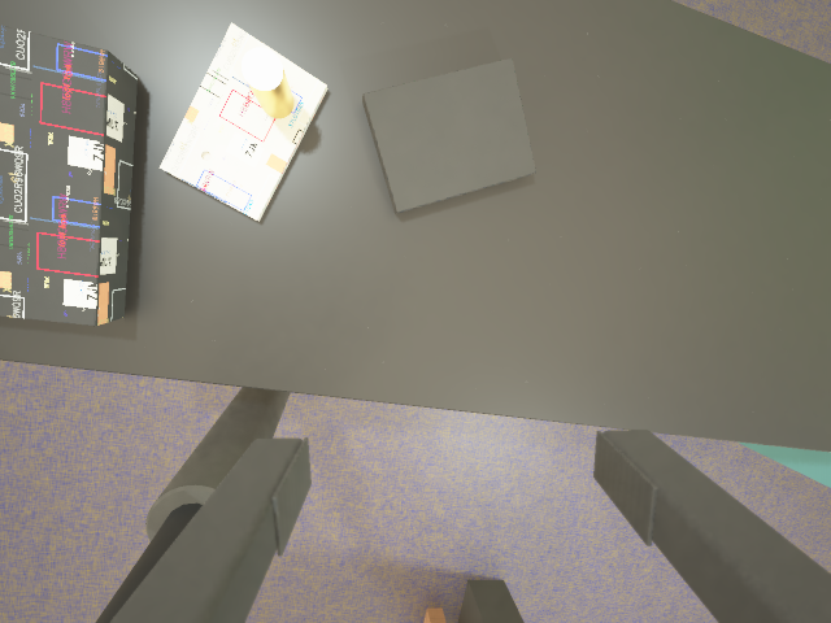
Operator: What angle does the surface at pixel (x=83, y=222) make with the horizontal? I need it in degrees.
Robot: Around 0 degrees
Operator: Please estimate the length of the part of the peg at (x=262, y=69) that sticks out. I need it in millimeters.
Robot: Around 64 millimeters
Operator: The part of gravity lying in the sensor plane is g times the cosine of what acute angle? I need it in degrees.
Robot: Around 76 degrees
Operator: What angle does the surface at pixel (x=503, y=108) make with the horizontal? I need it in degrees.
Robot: Around 0 degrees
